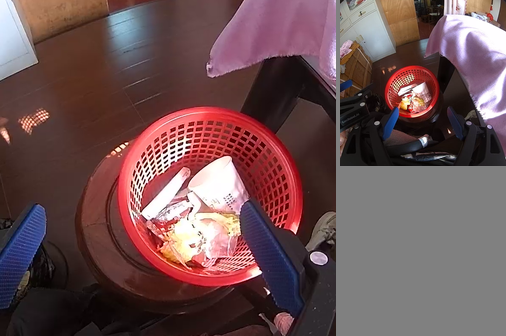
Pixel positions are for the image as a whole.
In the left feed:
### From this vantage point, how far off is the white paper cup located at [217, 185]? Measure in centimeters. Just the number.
33.8

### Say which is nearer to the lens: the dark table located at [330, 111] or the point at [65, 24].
dark table located at [330, 111]

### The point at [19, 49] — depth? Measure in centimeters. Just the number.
98.2

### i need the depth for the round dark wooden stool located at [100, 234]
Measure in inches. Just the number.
16.8

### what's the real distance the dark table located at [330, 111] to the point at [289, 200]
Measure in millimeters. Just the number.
125

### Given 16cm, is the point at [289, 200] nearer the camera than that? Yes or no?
no

